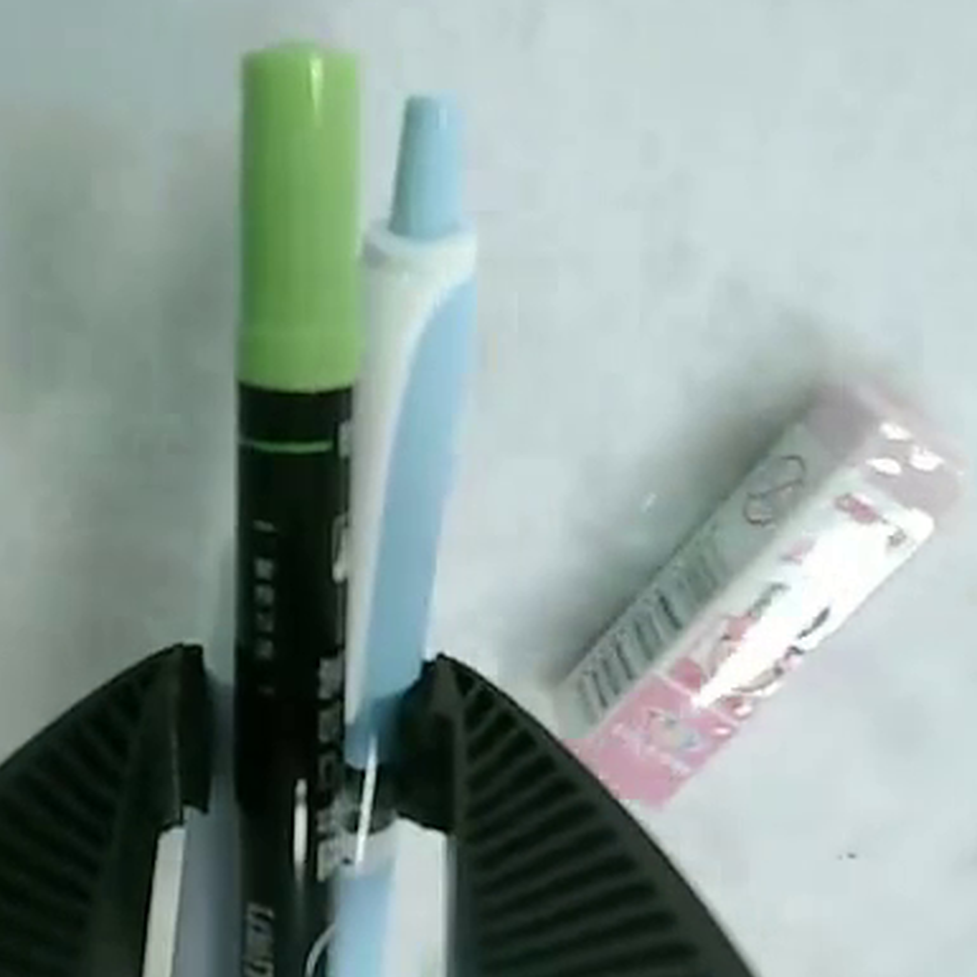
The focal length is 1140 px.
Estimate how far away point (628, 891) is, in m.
0.095
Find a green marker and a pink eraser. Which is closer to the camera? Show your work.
Green marker: pixel (295, 308), depth ~ 11.2 cm
Pink eraser: pixel (760, 597), depth ~ 15.6 cm
Comparison: 11.2 < 15.6
Closer: green marker
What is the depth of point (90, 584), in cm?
17.3
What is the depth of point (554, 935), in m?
0.090
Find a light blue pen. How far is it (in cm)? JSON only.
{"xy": [409, 359], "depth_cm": 12.3}
